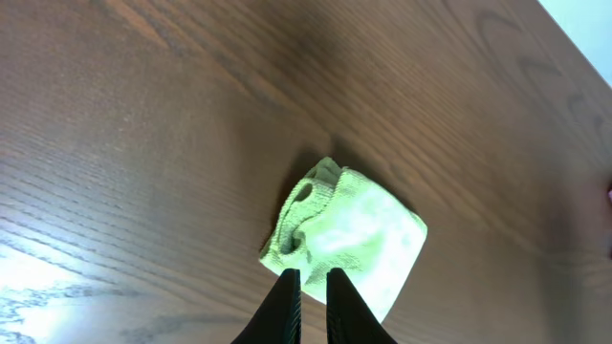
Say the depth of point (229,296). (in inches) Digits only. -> 10.5
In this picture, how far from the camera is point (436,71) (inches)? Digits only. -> 14.4
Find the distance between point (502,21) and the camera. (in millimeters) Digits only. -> 418
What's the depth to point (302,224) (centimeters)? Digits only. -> 25.9
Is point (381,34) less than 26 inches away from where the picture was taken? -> Yes
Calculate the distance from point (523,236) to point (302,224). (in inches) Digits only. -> 14.7
